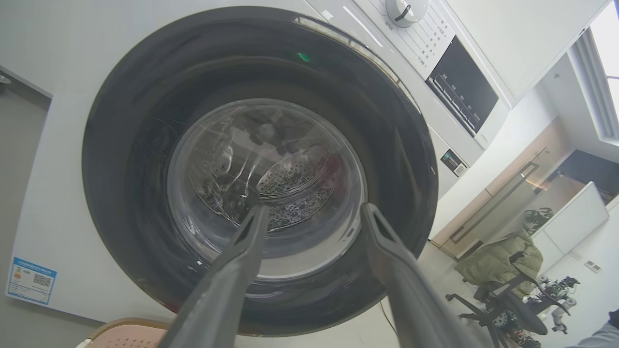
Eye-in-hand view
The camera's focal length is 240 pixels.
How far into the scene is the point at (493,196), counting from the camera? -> 323.7 centimetres.
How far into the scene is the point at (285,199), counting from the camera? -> 40.3 centimetres.
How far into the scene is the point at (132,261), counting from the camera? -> 33.1 centimetres.
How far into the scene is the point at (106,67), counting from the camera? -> 26.3 centimetres.
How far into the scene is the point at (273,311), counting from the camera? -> 38.1 centimetres.
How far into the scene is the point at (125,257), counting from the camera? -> 32.8 centimetres.
